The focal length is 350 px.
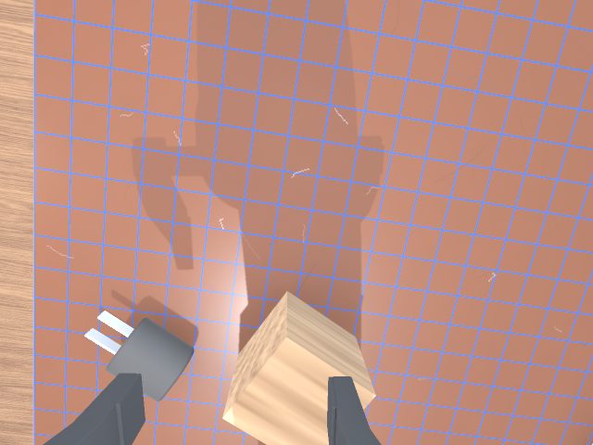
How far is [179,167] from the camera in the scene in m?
0.18

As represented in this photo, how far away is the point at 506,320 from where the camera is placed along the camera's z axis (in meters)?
0.20

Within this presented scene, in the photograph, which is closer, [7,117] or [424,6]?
[424,6]

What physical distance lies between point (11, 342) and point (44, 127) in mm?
1317

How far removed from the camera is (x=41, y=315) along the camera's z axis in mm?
195

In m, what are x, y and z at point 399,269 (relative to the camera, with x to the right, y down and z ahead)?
(0.057, 0.026, 0.193)

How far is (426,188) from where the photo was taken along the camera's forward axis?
18.4 cm

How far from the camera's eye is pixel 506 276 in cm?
19.5

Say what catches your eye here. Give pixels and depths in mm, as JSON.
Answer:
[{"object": "cube", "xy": [293, 375], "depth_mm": 150}, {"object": "plug", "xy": [145, 353], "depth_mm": 174}]

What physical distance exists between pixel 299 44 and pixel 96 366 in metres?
0.21

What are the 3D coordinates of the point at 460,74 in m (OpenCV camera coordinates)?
(0.082, -0.073, 0.172)

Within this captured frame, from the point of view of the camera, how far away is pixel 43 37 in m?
0.17

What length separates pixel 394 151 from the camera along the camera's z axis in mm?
179

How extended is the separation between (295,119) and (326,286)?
0.09m

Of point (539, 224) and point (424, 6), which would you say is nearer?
point (424, 6)

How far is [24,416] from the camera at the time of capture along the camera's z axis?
3.885 feet

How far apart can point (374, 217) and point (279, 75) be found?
87 millimetres

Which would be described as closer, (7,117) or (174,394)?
(174,394)
